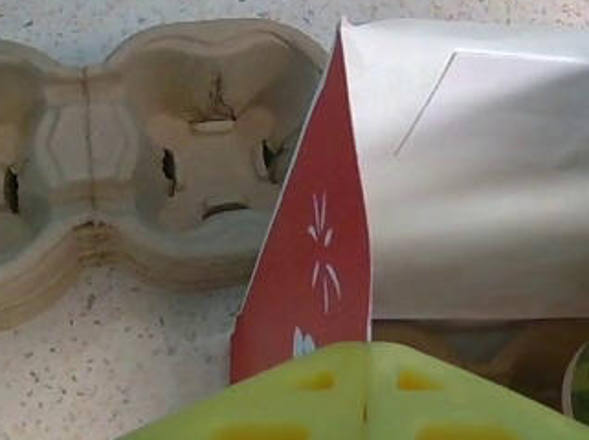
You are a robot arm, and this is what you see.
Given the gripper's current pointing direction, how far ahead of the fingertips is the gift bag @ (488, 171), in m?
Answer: 0.092 m.
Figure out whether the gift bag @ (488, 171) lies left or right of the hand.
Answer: Right.
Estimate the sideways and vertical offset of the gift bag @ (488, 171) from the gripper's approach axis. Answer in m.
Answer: 0.031 m right, then 0.023 m down.
